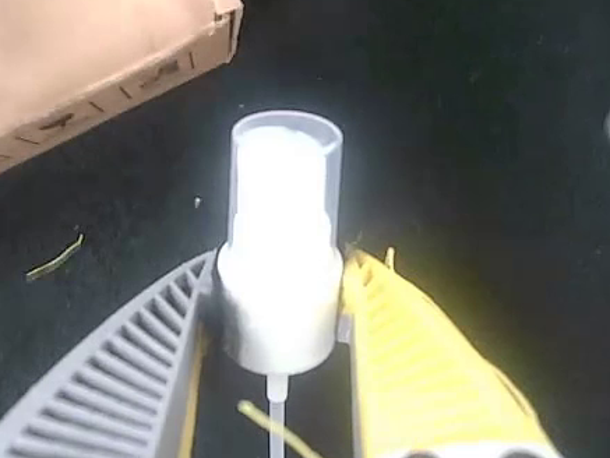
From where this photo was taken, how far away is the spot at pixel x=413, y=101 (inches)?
I'd say 9.3 inches.

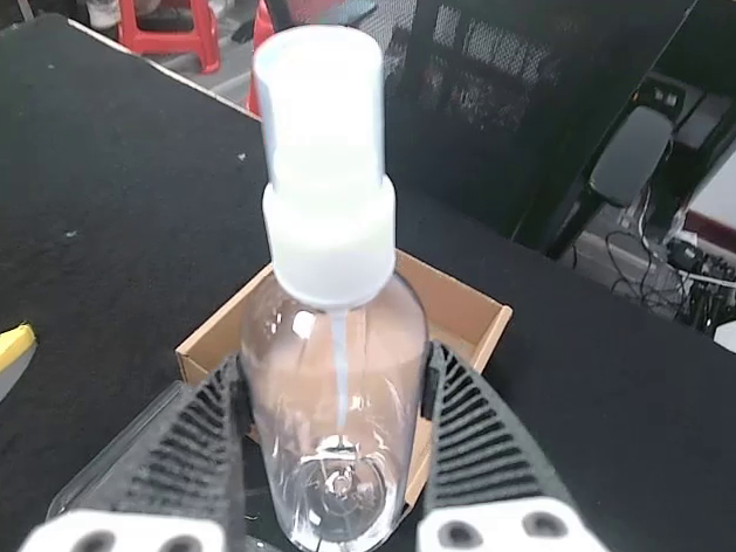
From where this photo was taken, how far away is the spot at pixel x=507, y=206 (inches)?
I'd say 26.0 inches.

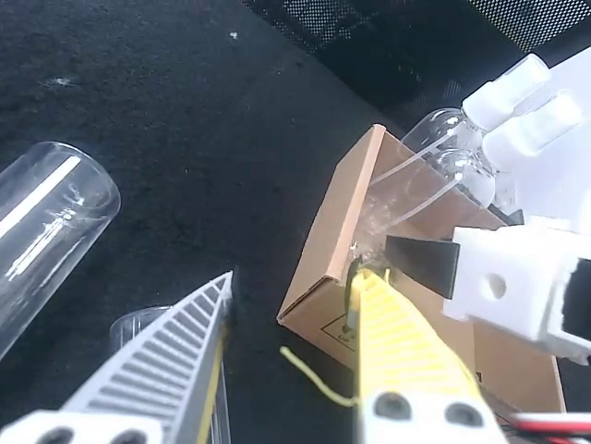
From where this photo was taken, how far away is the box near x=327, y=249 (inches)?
I'd say 7.8 inches.

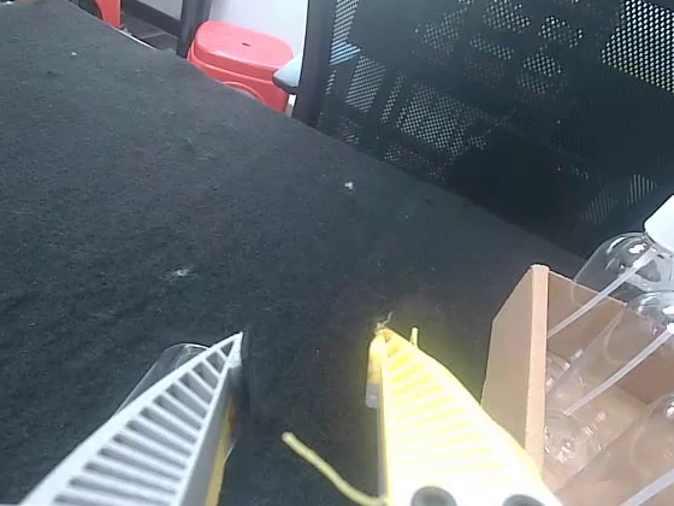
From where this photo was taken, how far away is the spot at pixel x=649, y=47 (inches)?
I'd say 17.9 inches.

